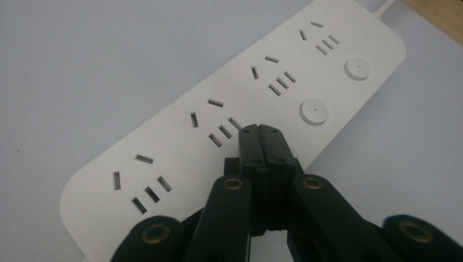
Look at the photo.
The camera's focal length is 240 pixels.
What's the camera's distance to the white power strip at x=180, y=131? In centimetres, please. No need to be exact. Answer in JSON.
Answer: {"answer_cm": 11}
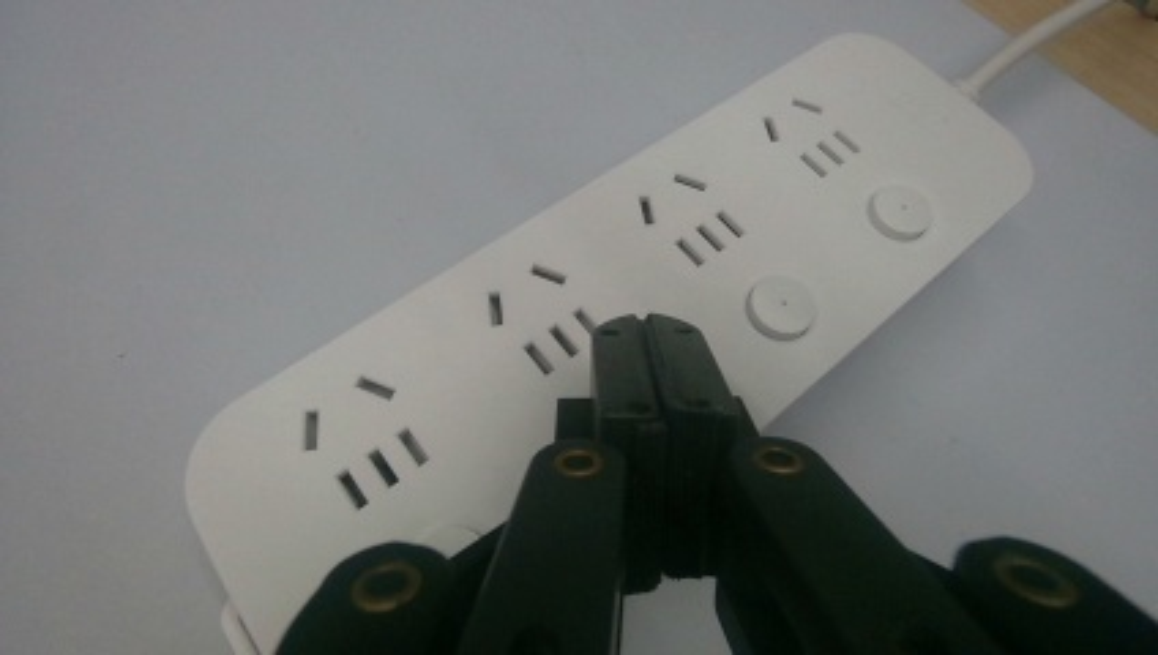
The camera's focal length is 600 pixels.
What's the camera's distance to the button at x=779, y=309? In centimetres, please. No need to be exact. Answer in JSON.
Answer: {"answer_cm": 13}
